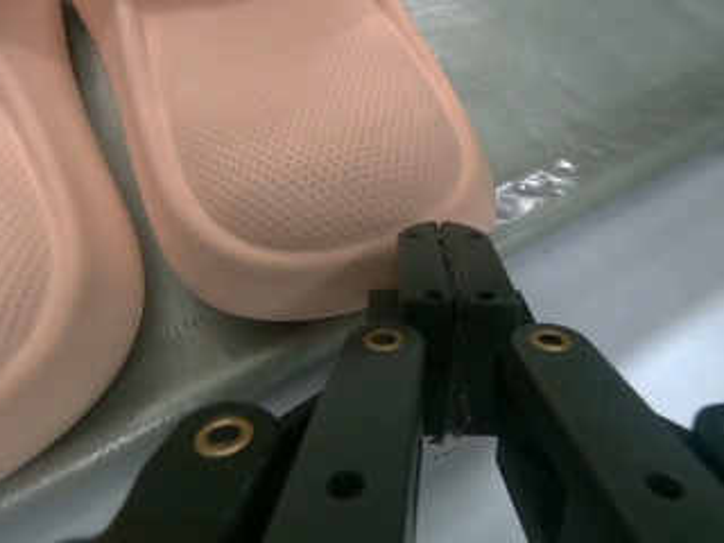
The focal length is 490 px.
The photo places point (480, 139) at a depth of 16.4 centimetres.
Measured from the camera, point (437, 410) is 8.3 centimetres away.
Taking depth into account, point (442, 263) and point (46, 365) are 7.7 centimetres apart.
Measured in 3D, the distance from point (437, 410) to point (573, 367) is 2.6 centimetres.
From the viewpoint of this photo, point (218, 26) is 15.0 centimetres away.
The distance between the lens and point (442, 263) is 9.0 centimetres.
